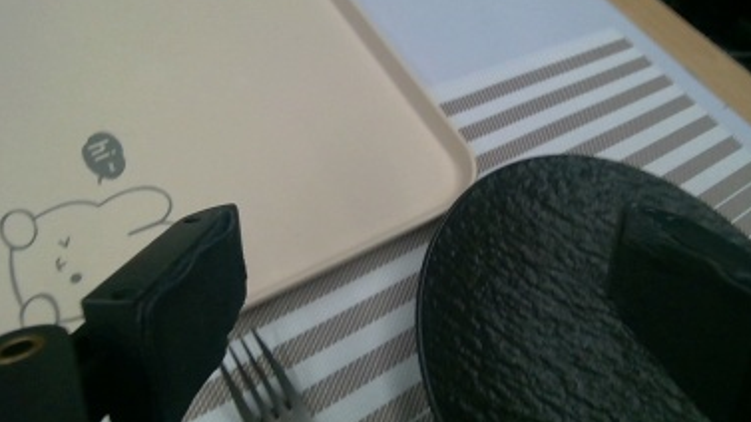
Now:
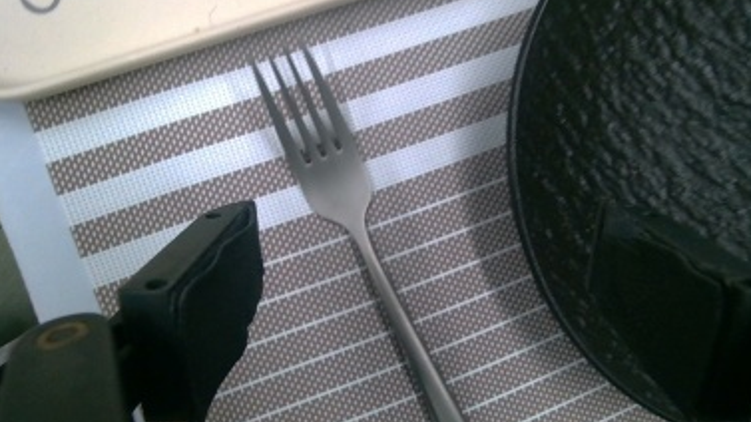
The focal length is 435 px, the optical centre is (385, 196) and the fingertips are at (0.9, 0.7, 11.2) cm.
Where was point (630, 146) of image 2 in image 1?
[522, 357]
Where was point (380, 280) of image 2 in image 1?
out of view
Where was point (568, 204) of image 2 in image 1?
[486, 418]
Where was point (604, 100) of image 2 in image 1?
[490, 327]
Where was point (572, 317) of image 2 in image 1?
out of view
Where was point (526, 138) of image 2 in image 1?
[437, 370]
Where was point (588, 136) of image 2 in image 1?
[486, 358]
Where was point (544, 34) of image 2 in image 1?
[431, 289]
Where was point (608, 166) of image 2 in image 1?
[509, 377]
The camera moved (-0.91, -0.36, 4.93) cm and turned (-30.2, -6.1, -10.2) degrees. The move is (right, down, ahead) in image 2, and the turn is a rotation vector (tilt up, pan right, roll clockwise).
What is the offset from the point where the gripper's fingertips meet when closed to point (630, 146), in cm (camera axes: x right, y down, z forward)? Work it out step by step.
Same point in image 1: (522, 357)
Lens distortion: small
Without the rotation = (522, 357) rotated by (30.2, 6.1, 10.2) degrees = (555, 148)
Shift in x = 555 - 630 = -75 px
Pixels from centre = 555 - 385 = 170 px
Depth = (focal length × move right - pixels from centre × move ahead) / shift = (435 × (-0.91) - 170 × 4.93) / (-75) = (-395.85 - 838.1) / (-75) = -1233.95 / (-75) = 16.5 cm
Right of the camera = (x - centre x) × depth / focal length = (630 - 385) × 16.5 / 435 = 9.3 cm
Down from the camera = (y - centre y) × depth / focal length = (146 - 196) × 16.5 / 435 = -1.9 cm
From the fingertips = (right, down, depth) - fingertips = (9.3, -1.9, 16.5) - (0.9, 0.7, 11.2) = (8.4, -2.6, 5.3) cm
Between the fingers? no
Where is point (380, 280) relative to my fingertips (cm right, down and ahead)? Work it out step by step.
Same point in image 1: out of view, so can't triangulate
Depth ≈ 15.8 cm
Right of the camera = (x - centre x) × depth / focal length = (380 - 385) × 15.8 / 435 = -0.2 cm
Down from the camera = (y - centre y) × depth / focal length = (280 - 196) × 15.8 / 435 = 3.1 cm
From the fingertips = (right, down, depth) - fingertips = (-0.2, 3.1, 15.8) - (0.9, 0.7, 11.2) = (-1.1, 2.4, 4.6) cm
Between the fingers? no
